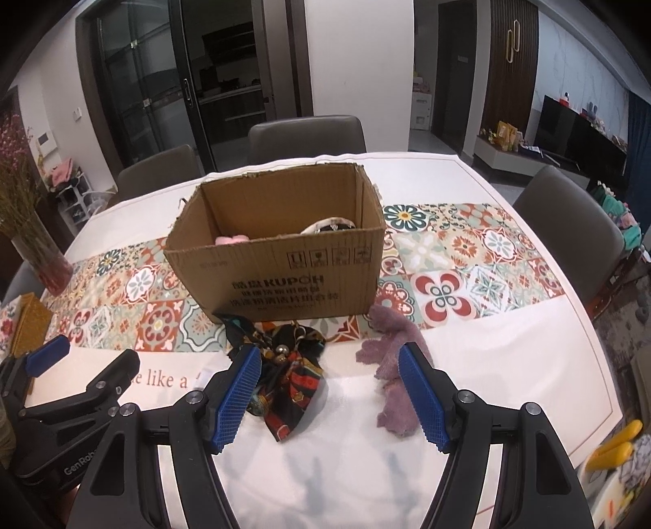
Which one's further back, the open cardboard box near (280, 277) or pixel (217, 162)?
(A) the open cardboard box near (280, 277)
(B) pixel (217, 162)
B
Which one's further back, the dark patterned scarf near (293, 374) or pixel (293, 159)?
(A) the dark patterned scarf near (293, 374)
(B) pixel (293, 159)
B
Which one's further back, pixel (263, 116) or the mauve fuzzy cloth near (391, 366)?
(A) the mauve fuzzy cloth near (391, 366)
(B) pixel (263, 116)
B
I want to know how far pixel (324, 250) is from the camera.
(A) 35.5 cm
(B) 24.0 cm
B
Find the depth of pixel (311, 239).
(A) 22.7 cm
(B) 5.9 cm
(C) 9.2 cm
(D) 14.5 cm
A
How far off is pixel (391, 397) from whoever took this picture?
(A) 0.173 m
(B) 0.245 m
B
